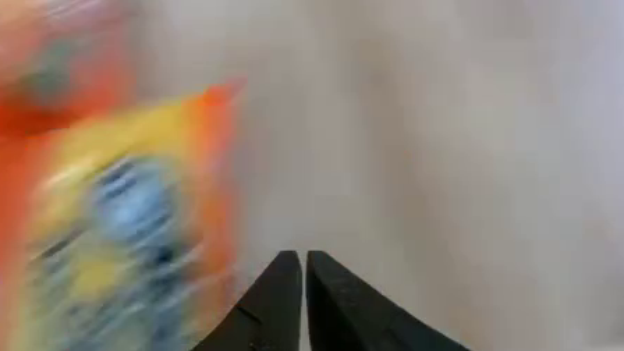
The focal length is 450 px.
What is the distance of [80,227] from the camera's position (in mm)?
104

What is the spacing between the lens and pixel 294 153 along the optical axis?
0.13 meters

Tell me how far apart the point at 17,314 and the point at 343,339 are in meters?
0.08

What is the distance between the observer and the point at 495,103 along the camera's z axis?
0.448ft

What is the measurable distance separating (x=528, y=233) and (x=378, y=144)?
48mm

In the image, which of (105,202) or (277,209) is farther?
(277,209)

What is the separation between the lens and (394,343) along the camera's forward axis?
64 millimetres

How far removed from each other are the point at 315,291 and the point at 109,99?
8.4 centimetres

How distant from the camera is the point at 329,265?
0.314 ft

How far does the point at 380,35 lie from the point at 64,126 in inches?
3.69

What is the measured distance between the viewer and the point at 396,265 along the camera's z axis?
0.13 metres

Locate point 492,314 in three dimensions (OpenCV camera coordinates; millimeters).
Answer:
(49, 38, 127)

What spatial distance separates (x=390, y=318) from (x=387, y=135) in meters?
0.07

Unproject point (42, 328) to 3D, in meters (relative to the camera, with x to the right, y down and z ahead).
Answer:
(-0.064, 0.036, 0.100)

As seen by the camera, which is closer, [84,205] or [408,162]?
[84,205]

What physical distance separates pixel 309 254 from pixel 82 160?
0.195ft

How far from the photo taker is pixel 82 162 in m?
0.11

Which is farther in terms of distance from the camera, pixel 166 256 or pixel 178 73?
pixel 178 73

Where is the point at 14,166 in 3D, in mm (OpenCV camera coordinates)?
(-74, -2, 107)

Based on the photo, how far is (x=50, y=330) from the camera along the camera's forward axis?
3.94 inches

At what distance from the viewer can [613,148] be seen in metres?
0.13
